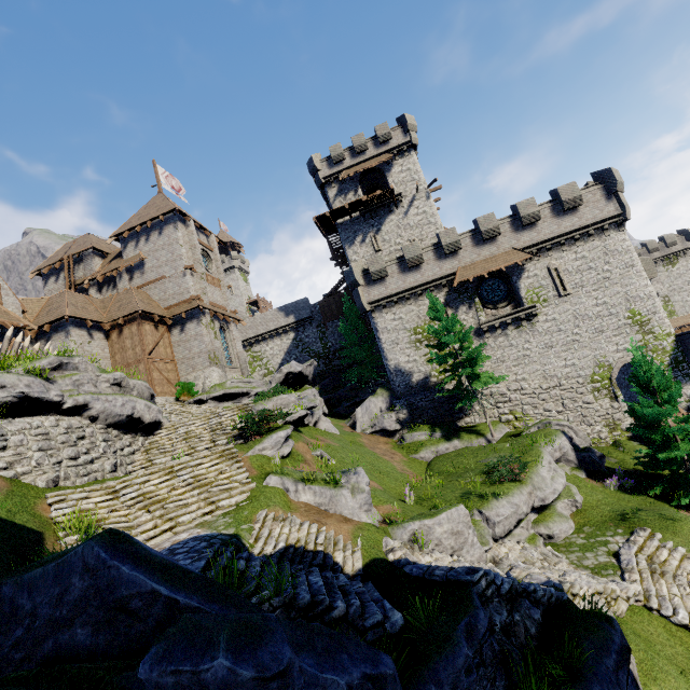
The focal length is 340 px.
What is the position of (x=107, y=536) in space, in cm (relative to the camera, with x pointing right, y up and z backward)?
(-333, -268, -484)

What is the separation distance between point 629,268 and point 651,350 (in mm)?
6003

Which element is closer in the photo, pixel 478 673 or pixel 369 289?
pixel 478 673

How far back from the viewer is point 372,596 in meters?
7.40

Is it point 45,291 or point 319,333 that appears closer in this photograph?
point 45,291

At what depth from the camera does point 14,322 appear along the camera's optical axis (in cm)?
1978

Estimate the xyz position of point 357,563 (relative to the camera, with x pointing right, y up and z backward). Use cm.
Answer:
(32, -571, -902)

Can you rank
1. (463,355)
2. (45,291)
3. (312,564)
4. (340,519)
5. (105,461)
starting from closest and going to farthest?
(312,564) < (340,519) < (105,461) < (463,355) < (45,291)

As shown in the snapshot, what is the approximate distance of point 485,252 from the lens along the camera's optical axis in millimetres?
26719

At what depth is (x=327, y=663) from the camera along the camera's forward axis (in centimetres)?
453

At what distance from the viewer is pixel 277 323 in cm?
4400

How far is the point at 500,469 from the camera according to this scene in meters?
16.1

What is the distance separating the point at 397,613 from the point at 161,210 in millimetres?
33809

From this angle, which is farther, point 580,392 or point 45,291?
point 45,291

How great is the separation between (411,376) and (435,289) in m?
7.24

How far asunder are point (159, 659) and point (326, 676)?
2.19 metres

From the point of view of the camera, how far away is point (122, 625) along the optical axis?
14.2ft

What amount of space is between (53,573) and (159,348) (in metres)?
24.6

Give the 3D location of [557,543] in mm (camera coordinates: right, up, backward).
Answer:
(8853, -8270, -14344)

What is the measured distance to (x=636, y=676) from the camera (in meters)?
8.53

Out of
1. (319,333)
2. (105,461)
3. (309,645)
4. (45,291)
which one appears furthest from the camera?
(319,333)

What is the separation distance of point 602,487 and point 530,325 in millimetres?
12117

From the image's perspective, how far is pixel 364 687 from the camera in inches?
179
